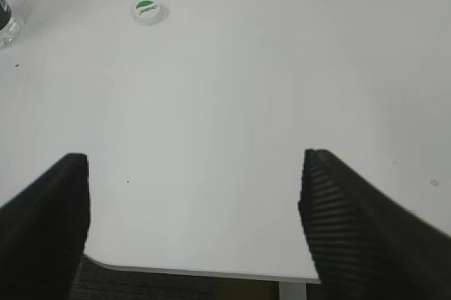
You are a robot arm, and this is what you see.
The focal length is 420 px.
> What is the depth gap between the gripper fingertips and the cap located at <148, 11>, along the approach direction only?
0.38 m
> what sideways move puts the gripper in line with the cap located at <148, 11>?
left 0.05 m
